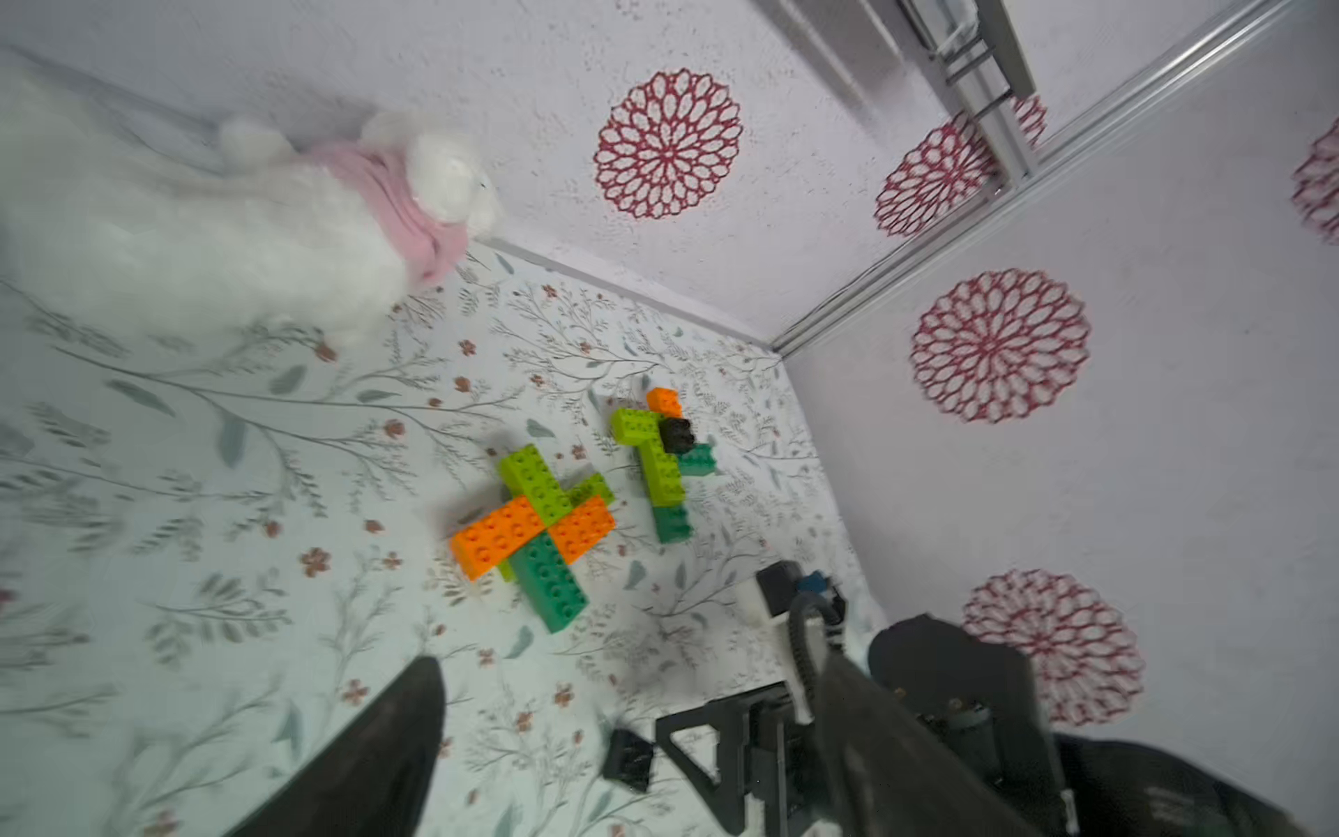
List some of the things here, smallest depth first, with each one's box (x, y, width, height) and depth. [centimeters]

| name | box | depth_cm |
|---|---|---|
| white plush toy | [0, 68, 500, 279] | 20.3 |
| orange toy block | [449, 497, 96, 85] | 34.0 |
| green toy block | [508, 532, 80, 101] | 35.0 |
| black cube | [602, 727, 53, 66] | 35.4 |
| green toy block | [498, 444, 75, 83] | 38.1 |
| orange toy block | [548, 496, 67, 69] | 39.1 |
| green toy block | [638, 435, 48, 72] | 48.5 |
| green toy block | [652, 505, 41, 39] | 48.6 |
| green toy block | [610, 408, 51, 38] | 48.6 |
| black cube | [659, 418, 37, 37] | 50.2 |
| green toy block | [677, 444, 39, 32] | 52.7 |
| orange toy block | [646, 388, 37, 30] | 53.9 |

